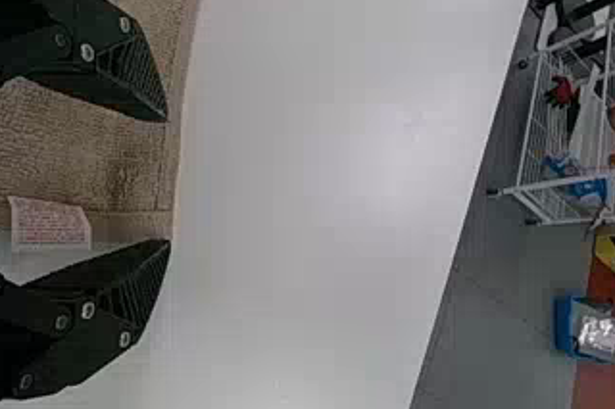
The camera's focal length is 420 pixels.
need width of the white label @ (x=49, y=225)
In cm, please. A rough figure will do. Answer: 2
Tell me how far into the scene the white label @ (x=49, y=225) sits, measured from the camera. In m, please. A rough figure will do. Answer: 0.17
